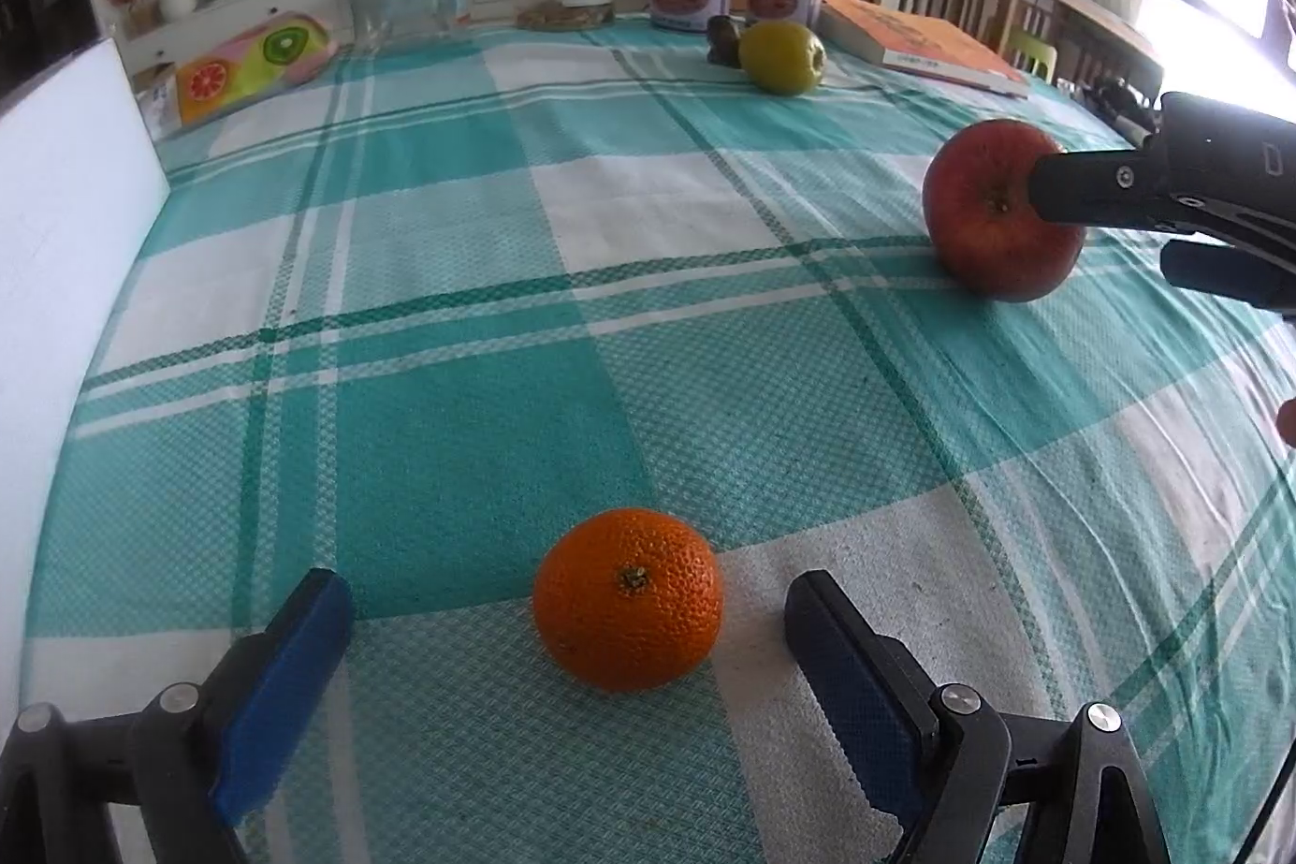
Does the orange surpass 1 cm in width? yes
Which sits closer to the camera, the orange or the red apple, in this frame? the orange
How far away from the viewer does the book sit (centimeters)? 33.9 cm
